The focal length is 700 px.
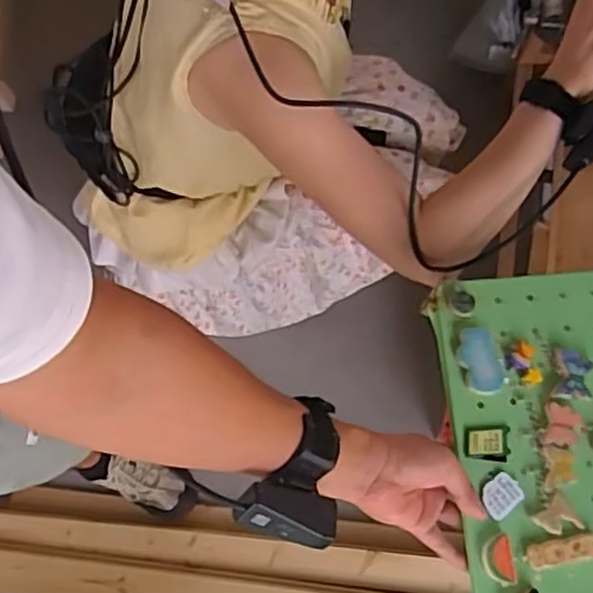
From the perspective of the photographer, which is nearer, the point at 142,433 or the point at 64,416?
the point at 64,416

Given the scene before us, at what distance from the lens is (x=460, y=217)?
68.1 cm

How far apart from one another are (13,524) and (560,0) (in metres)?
1.228

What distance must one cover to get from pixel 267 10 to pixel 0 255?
0.517 meters

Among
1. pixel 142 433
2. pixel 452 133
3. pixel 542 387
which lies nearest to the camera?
pixel 142 433

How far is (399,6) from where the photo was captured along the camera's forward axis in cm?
155.6

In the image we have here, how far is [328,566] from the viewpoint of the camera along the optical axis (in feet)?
4.176

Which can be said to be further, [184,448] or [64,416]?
[184,448]

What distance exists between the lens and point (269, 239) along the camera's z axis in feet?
3.426

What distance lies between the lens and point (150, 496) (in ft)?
4.233

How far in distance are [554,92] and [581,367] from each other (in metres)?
0.266

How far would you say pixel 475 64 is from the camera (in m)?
1.551

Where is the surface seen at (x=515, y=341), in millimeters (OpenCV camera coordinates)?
(191, 42, 606)

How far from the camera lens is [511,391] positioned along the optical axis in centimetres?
59.4

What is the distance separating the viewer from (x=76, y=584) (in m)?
1.274

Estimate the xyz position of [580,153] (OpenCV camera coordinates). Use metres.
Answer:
(0.266, -0.129, 0.674)

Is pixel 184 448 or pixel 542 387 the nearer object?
pixel 184 448

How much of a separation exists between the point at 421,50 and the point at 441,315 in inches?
44.72

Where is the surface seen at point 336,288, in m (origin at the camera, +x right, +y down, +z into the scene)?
(0.065, -0.007, 1.147)

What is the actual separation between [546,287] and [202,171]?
1.419 feet

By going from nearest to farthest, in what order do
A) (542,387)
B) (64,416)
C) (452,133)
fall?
(64,416), (542,387), (452,133)

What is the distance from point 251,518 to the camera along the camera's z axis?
45.1 cm

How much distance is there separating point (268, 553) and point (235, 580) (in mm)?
81
